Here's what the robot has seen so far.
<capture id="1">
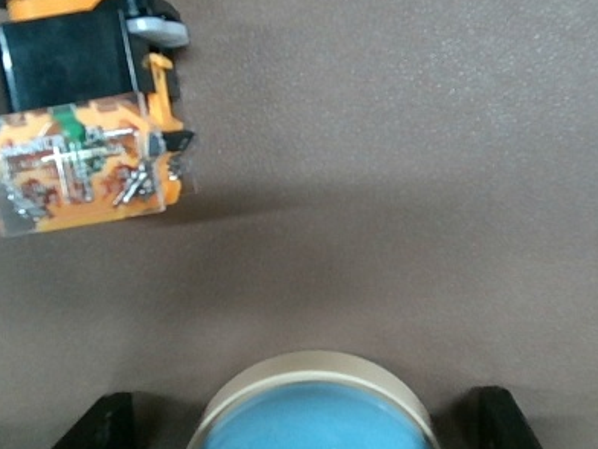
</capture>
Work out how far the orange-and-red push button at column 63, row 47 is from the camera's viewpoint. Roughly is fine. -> 0.11 metres
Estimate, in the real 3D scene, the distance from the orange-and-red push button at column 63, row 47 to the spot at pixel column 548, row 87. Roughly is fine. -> 0.10 metres
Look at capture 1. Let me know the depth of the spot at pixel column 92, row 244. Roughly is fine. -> 0.14 metres
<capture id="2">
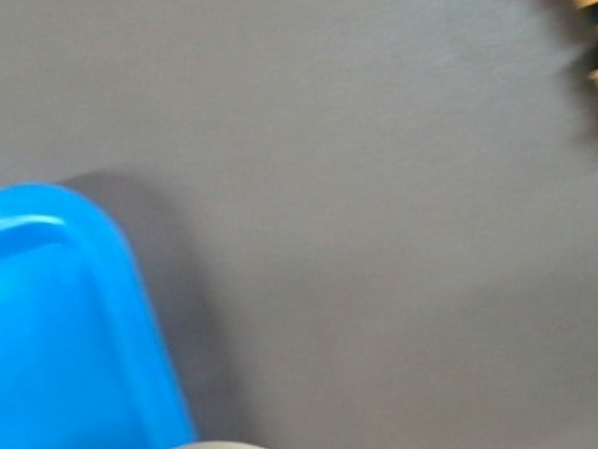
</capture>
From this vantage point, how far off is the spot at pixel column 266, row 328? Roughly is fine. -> 0.28 metres
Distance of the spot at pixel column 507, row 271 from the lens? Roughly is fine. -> 0.27 metres
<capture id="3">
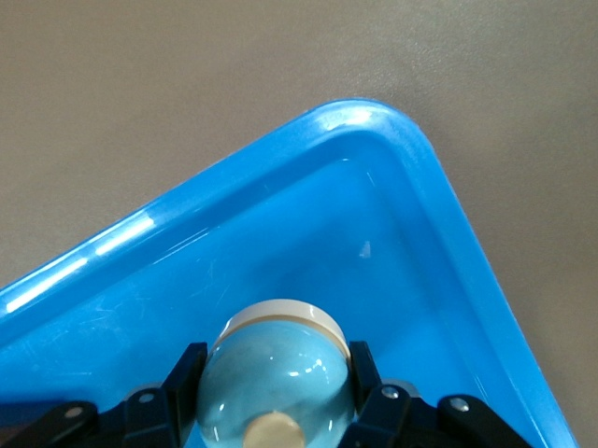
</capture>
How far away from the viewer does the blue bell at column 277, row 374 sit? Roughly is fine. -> 0.12 metres
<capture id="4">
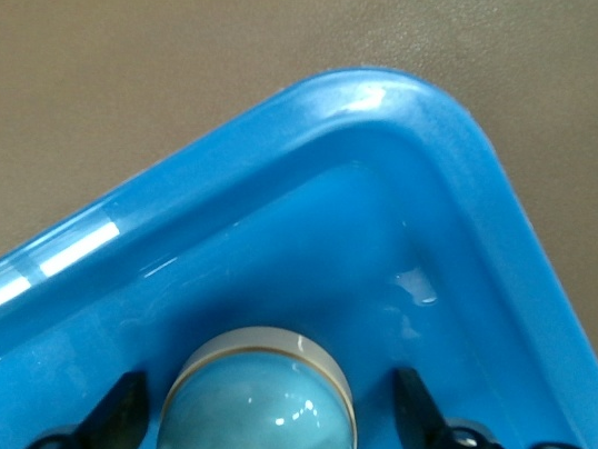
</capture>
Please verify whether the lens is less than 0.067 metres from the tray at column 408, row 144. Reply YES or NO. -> NO
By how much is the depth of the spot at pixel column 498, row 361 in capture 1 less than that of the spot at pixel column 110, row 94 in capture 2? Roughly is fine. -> 0.13 metres
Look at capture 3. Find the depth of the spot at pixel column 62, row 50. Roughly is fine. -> 0.18 metres
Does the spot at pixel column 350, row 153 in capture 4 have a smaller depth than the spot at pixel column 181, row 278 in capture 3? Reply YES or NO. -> YES
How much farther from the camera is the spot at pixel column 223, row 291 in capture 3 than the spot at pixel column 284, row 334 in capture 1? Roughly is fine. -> 0.05 metres
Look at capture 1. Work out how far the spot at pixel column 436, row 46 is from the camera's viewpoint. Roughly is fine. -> 0.13 metres
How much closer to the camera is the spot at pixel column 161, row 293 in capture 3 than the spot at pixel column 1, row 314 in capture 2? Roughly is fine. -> 0.09 metres
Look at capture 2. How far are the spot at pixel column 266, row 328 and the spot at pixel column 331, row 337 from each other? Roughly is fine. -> 0.03 metres
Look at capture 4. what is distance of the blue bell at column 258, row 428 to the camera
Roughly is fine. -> 0.11 metres
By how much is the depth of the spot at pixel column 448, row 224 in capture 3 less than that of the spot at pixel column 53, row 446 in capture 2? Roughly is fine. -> 0.13 metres
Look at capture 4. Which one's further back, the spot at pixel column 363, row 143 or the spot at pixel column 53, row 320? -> The spot at pixel column 53, row 320
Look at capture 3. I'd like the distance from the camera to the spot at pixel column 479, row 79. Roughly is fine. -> 0.17 metres
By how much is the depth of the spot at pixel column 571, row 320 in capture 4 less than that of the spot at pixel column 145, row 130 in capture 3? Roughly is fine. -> 0.07 metres
